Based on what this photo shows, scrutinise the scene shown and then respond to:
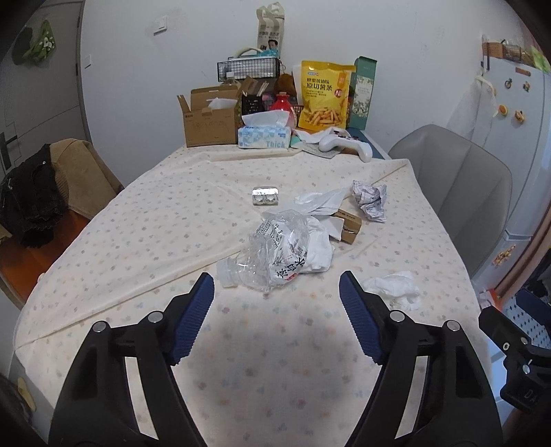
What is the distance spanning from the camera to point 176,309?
0.253 feet

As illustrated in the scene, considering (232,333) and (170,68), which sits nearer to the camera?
(232,333)

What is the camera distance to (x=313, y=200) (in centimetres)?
31.8

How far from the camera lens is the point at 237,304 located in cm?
21.3

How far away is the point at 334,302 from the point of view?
0.710 ft

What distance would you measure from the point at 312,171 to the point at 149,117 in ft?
3.755

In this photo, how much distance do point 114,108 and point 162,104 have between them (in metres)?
0.443

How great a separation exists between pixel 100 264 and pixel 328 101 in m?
0.822

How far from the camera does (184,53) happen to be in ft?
2.505

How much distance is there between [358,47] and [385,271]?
0.998 metres

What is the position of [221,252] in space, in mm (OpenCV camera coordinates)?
(-68, 40, 262)

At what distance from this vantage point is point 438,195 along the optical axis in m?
0.542

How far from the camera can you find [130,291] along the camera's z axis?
20.3 cm

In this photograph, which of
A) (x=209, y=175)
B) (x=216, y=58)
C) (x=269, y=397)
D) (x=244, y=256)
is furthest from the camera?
(x=216, y=58)

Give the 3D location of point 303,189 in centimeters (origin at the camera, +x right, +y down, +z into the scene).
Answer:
(5.3, -5.7, 39.0)

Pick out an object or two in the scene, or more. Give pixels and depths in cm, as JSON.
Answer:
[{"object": "tablecloth", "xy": [138, 241], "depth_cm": 27.6}, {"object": "crushed plastic bottle", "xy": [272, 254], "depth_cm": 20.5}]

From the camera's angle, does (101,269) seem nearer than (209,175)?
Yes

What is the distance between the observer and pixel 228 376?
0.492 ft
